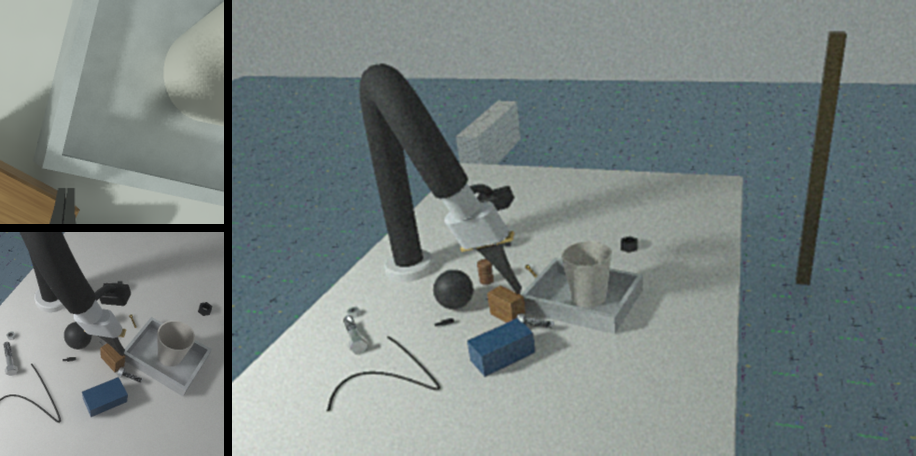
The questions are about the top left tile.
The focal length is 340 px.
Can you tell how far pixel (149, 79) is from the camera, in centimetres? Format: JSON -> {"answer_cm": 19.9}
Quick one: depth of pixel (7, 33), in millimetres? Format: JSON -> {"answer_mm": 173}
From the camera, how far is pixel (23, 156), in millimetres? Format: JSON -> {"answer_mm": 174}
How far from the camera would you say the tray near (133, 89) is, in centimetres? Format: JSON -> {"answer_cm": 19.5}
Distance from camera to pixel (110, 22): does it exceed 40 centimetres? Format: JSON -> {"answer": false}
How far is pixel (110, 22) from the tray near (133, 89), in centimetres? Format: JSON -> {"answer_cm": 4.0}
